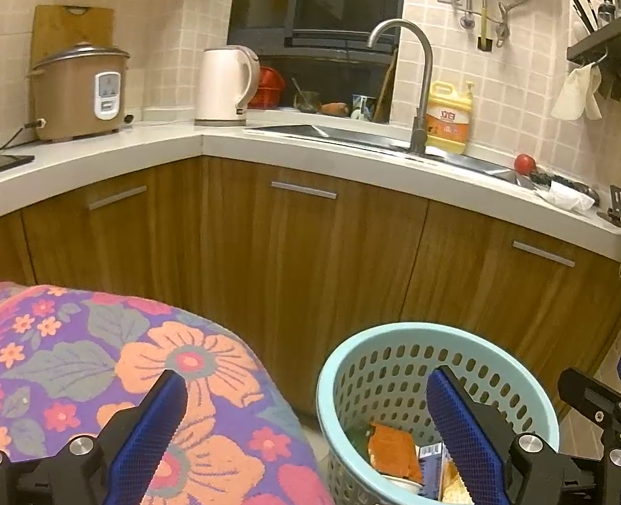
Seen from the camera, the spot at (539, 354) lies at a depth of 629 mm.
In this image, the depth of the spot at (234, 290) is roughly 888 mm.
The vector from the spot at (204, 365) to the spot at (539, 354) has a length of 714 mm.
